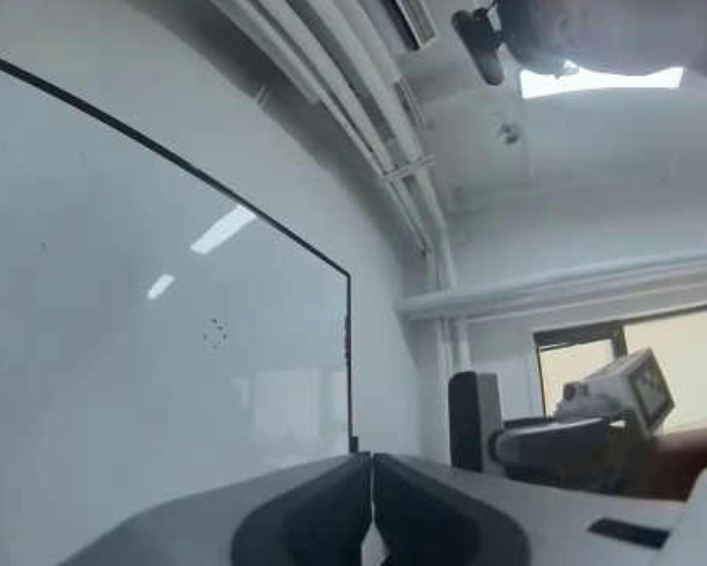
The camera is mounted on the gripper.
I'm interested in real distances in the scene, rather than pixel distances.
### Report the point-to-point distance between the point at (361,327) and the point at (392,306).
65 cm

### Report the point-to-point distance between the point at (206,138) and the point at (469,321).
244 cm

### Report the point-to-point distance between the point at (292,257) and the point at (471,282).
208 cm

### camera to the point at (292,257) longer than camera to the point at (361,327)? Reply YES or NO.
NO

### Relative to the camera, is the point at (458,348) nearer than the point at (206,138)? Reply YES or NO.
NO

